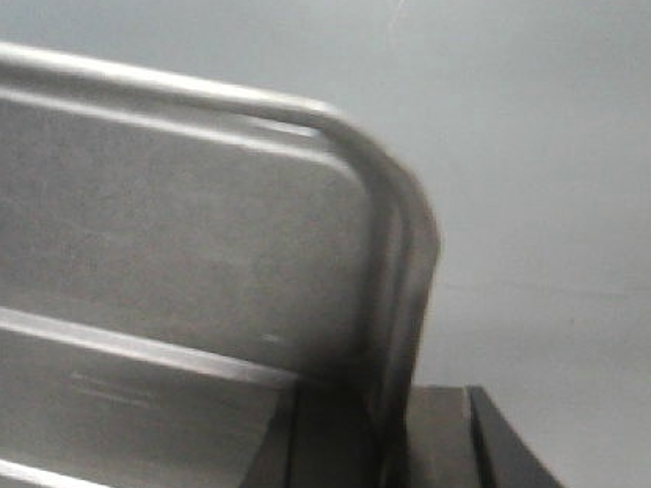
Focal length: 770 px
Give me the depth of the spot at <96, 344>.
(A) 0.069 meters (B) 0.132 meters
B
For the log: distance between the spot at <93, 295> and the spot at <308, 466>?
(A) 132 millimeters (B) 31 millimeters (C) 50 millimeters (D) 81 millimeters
C
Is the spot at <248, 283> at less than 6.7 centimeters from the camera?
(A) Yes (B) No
B
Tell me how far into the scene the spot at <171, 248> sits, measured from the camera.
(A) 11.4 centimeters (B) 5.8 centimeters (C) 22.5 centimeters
A
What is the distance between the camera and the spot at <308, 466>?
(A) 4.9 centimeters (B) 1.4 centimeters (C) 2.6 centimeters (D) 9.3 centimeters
D
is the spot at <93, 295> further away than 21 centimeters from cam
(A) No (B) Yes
A
